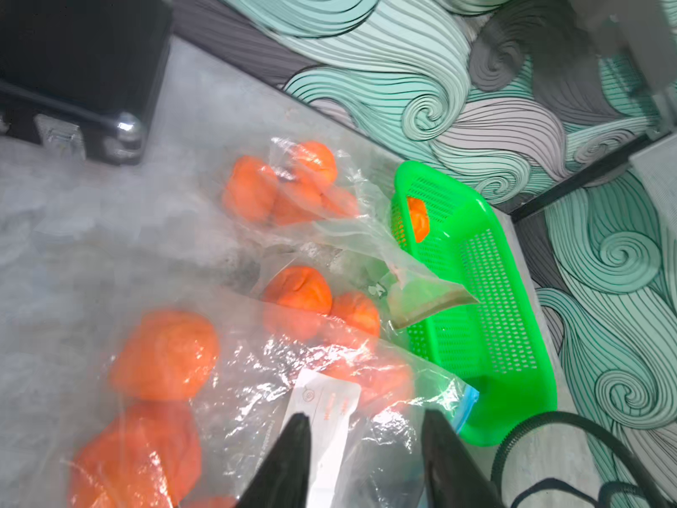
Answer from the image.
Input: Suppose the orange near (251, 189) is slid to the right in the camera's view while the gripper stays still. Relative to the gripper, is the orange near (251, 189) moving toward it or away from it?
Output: toward it
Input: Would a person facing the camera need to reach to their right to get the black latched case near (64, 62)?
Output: yes
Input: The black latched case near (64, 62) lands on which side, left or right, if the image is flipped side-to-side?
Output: right
